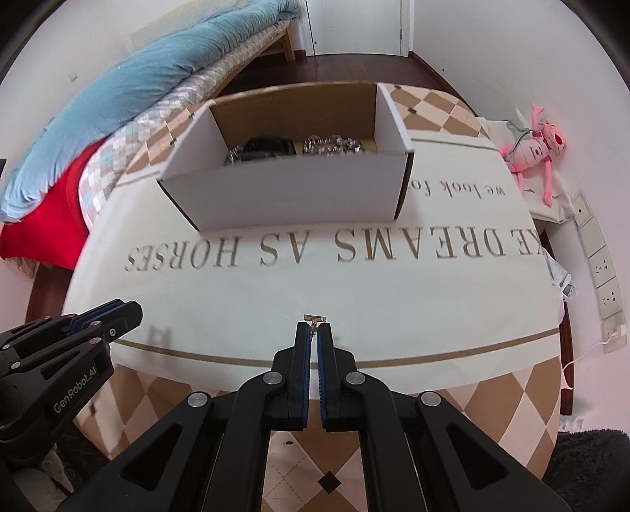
the surface at x=334, y=156 observed depth:
5.1 inches.
estimated depth of the surface at x=373, y=67:
52.2 inches.
depth reading for the surface at x=152, y=186:
10.2 inches.
farther from camera (the surface at x=331, y=243 vs the surface at x=261, y=401):
The surface at x=331, y=243.
nearer the camera, the surface at x=392, y=205 or the surface at x=149, y=266:
The surface at x=392, y=205.
range the surface at x=152, y=186 to the surface at x=331, y=243:
10.0 inches.
